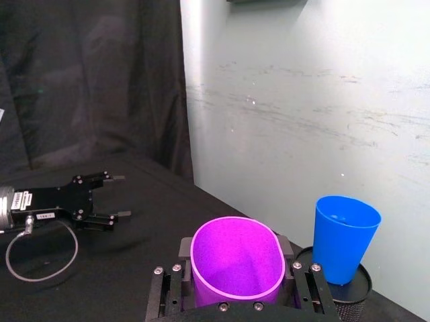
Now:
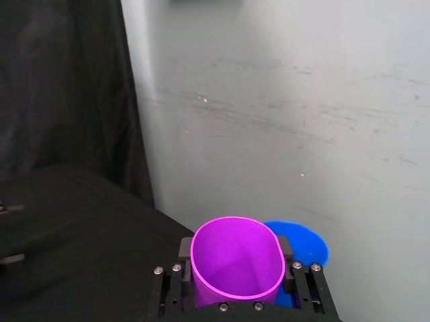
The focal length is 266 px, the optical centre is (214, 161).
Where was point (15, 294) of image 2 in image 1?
[110, 246]
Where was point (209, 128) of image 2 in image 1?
[255, 128]
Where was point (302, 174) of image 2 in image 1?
[341, 174]
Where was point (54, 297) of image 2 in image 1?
[140, 252]
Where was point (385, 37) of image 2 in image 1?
out of view
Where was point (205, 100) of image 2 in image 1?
[253, 102]
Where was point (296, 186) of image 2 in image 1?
[336, 184]
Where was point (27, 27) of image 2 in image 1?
[109, 34]
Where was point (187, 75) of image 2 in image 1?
[237, 79]
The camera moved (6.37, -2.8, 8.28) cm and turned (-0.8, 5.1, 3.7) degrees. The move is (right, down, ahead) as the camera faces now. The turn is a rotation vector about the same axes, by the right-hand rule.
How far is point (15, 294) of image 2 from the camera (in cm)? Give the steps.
In image 1: (110, 246)
Lens distortion: small
Corrected for the turn = (110, 246) rotated by (0.8, -5.1, -3.7) degrees = (88, 253)
Disparity in x = 88 - 15 = 73 px
Pixels from centre = 88 - 214 = -126 px
Depth = (focal length × move right - pixels from centre × move ahead) / disparity = (266 × 6.37 - (-126) × 8.28) / 73 = (1694.42 - (-1043.28)) / 73 = 2737.7 / 73 = 37.5 cm
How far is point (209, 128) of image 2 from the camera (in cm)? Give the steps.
In image 1: (255, 128)
Lens distortion: small
Corrected for the turn = (255, 128) rotated by (0.8, -5.1, -3.7) degrees = (229, 123)
Disparity in x = 229 - 209 = 20 px
Pixels from centre = 229 - 214 = 15 px
Depth = (focal length × move right - pixels from centre × move ahead) / disparity = (266 × 6.37 - 15 × 8.28) / 20 = (1694.42 - 124.2) / 20 = 1570.22 / 20 = 78.5 cm
